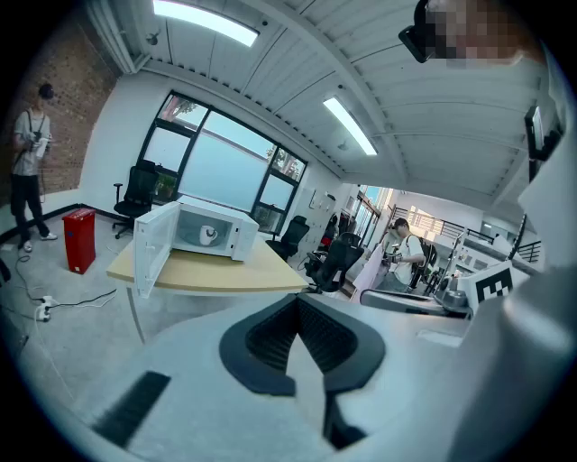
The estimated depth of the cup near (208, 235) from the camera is 683 mm.
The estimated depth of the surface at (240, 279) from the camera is 644 mm.
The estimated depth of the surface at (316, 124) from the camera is 2211 mm.
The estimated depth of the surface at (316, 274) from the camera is 1671 mm.
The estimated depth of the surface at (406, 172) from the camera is 2226 mm.
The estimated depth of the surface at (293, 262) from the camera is 3152 mm.
